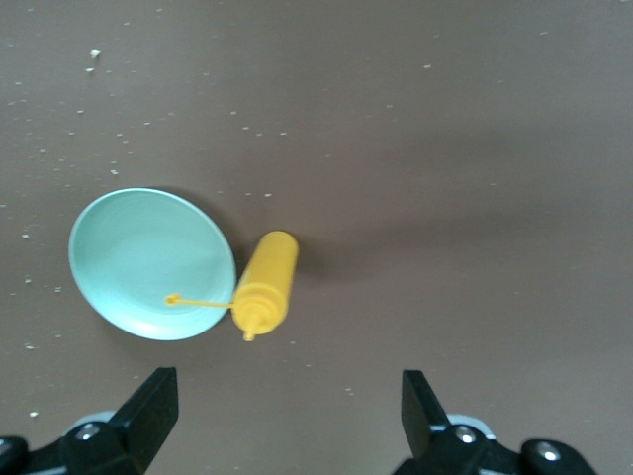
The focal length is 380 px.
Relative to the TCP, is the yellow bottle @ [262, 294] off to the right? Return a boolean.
false
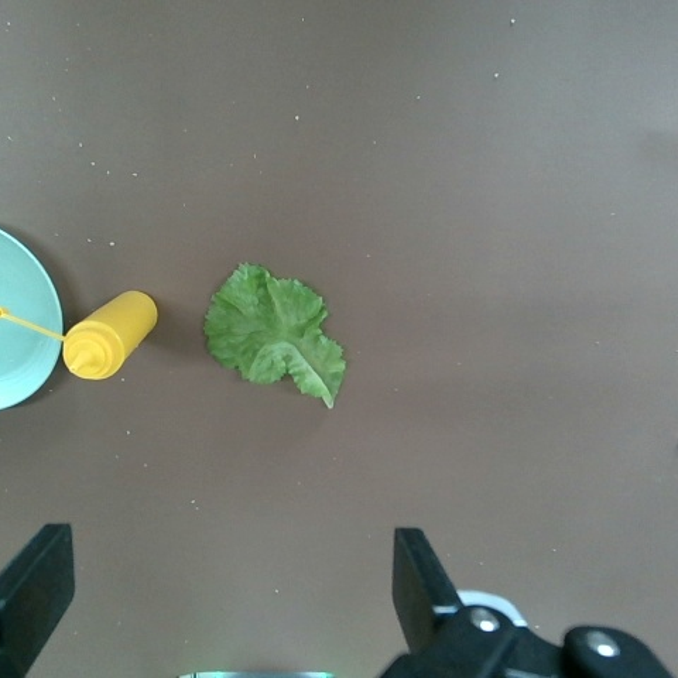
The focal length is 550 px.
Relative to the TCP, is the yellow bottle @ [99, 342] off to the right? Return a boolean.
false
